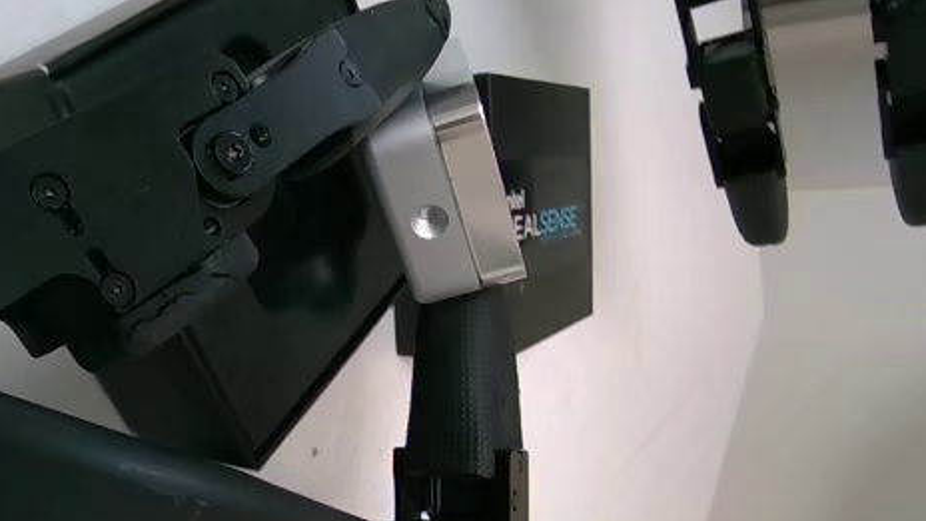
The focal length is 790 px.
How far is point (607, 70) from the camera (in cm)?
41.3
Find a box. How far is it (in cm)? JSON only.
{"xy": [537, 120], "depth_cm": 26.5}
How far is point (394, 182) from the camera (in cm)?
12.9
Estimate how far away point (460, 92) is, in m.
0.125
